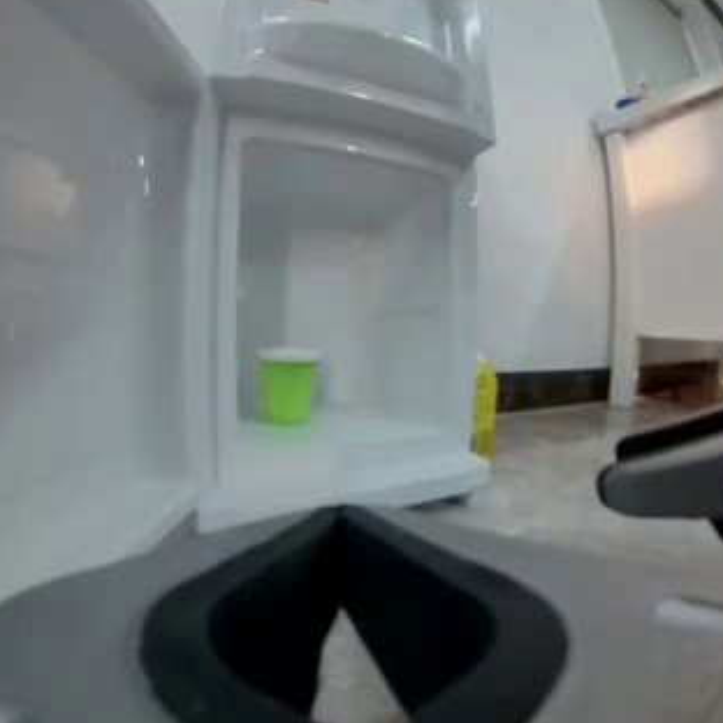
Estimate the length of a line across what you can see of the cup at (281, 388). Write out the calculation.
Actual span: about 6.3 cm
Edge pixels: (260, 388), (318, 388)
Span in the image = 318 - 260 = 58 px
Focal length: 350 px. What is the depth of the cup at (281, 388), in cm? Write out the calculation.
Distance from the camera = focal length * actual span / span in the image = 350 * 6.3 / 58 = 38.0 cm
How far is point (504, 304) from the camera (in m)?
0.734
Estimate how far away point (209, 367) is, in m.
0.274
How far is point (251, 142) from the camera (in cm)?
29.6
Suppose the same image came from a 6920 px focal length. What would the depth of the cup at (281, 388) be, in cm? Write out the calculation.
Distance from the camera = focal length * actual span / span in the image = 6920 * 6.3 / 58 = 751.7 cm
